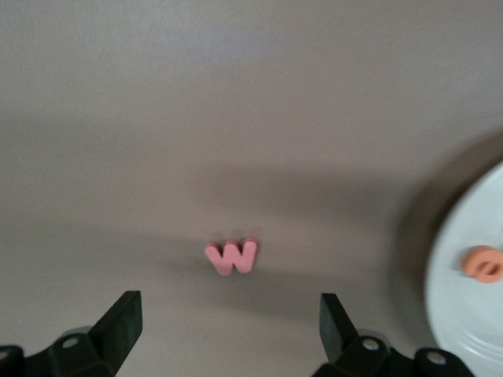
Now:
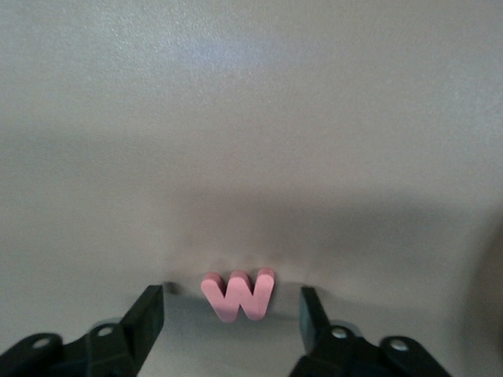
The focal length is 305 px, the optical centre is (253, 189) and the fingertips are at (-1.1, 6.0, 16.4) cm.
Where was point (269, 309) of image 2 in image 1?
[254, 264]
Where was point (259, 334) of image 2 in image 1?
[247, 282]
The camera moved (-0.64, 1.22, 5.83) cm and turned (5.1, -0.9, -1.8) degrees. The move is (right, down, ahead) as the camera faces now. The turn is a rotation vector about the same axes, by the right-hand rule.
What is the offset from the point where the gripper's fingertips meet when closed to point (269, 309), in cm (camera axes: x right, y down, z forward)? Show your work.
Same point in image 1: (254, 264)
Lens distortion: small
Corrected for the turn = (254, 264) rotated by (-5.1, 0.9, 1.8) degrees = (256, 294)
Parallax in y = 294 - 309 = -15 px
Pixels from centre = 294 - 189 = 105 px
Depth = (focal length * move down - pixels from centre * move ahead) / parallax = (305 * 1.22 - 105 * 5.83) / (-15) = (372.1 - 612.15) / (-15) = -240.05 / (-15) = 16.0 cm
Right of the camera = (x - centre x) * depth / focal length = (269 - 253) * 16.0 / 305 = 0.8 cm
Down from the camera = (y - centre y) * depth / focal length = (309 - 189) * 16.0 / 305 = 6.3 cm
From the fingertips = (right, down, depth) - fingertips = (0.8, 6.3, 16.0) - (-1.1, 6.0, 16.4) = (1.9, 0.3, -0.4) cm
Would the fingertips close on that exact spot? yes
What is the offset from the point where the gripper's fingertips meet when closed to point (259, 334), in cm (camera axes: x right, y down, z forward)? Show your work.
Same point in image 1: (247, 282)
Lens distortion: small
Corrected for the turn = (247, 282) rotated by (-5.1, 0.9, 1.8) degrees = (248, 312)
Parallax in y = 312 - 334 = -22 px
Pixels from centre = 312 - 189 = 123 px
Depth = (focal length * move down - pixels from centre * move ahead) / parallax = (305 * 1.22 - 123 * 5.83) / (-22) = (372.1 - 717.09) / (-22) = -344.99 / (-22) = 15.7 cm
Right of the camera = (x - centre x) * depth / focal length = (259 - 253) * 15.7 / 305 = 0.3 cm
Down from the camera = (y - centre y) * depth / focal length = (334 - 189) * 15.7 / 305 = 7.5 cm
From the fingertips = (right, down, depth) - fingertips = (0.3, 7.5, 15.7) - (-1.1, 6.0, 16.4) = (1.4, 1.5, -0.7) cm
Would the fingertips close on that exact spot? maybe
